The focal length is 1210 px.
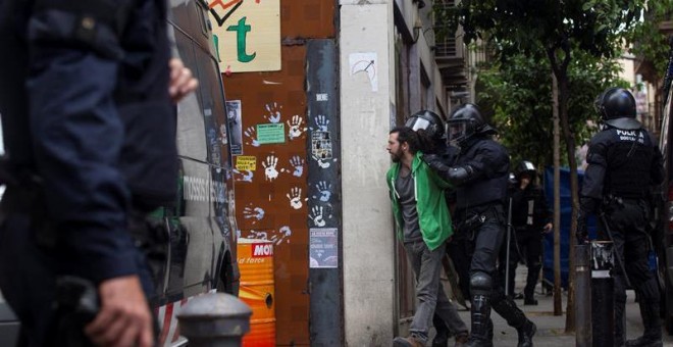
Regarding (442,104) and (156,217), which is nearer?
(156,217)

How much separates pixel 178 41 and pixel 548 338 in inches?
231

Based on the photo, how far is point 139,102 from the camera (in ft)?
8.36

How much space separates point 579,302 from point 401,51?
544 cm

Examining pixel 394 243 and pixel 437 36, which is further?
pixel 437 36

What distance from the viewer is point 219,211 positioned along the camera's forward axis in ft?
22.7

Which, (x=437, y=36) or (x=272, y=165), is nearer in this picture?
(x=272, y=165)

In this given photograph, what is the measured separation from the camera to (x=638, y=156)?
9188 millimetres

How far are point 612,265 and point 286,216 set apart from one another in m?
3.08

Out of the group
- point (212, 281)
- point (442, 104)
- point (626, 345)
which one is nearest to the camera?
point (212, 281)

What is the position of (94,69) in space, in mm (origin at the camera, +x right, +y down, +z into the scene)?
(-470, -201, 2354)

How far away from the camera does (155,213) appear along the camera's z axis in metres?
5.23

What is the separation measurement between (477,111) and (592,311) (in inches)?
94.2

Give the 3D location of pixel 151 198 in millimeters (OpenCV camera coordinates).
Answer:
(-392, 53, 2570)

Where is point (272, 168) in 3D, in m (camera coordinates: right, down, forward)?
(-0.54, -0.04, 10.30)

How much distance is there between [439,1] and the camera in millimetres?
12461

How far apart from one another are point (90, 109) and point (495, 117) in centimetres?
2780

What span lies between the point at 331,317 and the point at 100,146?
7.97 metres

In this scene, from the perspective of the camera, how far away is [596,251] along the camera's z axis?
8.15 m

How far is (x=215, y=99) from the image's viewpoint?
292 inches

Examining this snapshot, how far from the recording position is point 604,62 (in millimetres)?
22141

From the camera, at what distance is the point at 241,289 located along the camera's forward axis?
31.3 feet

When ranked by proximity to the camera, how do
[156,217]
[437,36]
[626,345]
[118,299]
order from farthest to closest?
1. [437,36]
2. [626,345]
3. [156,217]
4. [118,299]
